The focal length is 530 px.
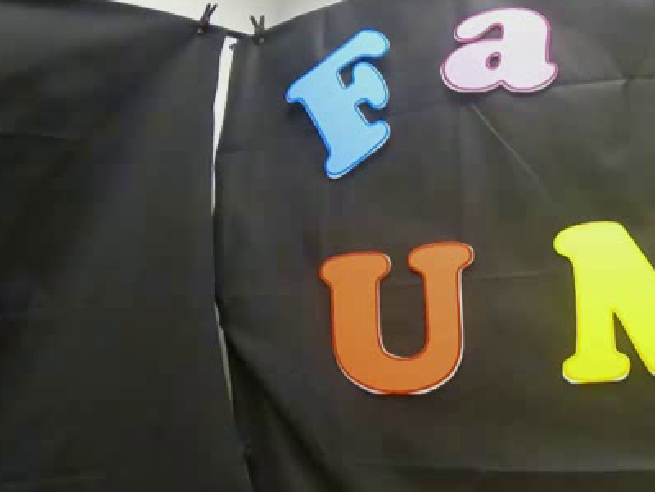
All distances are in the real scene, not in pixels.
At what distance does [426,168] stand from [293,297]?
0.40 metres

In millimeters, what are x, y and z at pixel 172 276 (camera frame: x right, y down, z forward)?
(-350, 63, 1135)

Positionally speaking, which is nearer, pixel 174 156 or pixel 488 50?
pixel 488 50

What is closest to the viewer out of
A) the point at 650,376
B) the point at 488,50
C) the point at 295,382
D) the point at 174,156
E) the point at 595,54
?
the point at 650,376

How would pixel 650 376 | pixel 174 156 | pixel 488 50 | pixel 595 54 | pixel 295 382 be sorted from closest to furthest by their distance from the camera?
pixel 650 376, pixel 595 54, pixel 488 50, pixel 295 382, pixel 174 156

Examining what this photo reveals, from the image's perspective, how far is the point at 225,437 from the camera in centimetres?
108.0

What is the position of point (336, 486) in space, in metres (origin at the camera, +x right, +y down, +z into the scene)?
(-0.015, 0.546, 0.981)

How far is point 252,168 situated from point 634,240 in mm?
864

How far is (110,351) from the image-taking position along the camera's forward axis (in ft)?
3.27

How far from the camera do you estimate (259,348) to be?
1132 millimetres

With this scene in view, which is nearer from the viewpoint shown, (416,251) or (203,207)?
(416,251)

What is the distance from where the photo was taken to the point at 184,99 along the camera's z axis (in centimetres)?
125.5

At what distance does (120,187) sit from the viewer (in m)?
1.11

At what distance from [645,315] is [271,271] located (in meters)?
0.77

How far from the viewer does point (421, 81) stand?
1020mm

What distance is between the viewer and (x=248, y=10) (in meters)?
2.00

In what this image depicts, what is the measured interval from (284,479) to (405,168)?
0.78 m

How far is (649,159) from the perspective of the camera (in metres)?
0.74

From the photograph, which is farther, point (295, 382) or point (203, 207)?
point (203, 207)

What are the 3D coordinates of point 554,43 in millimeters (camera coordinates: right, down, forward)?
(386, -452, 866)

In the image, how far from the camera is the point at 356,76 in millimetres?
1113

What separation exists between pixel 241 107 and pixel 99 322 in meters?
0.68

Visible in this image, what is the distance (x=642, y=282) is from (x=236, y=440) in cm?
91.5
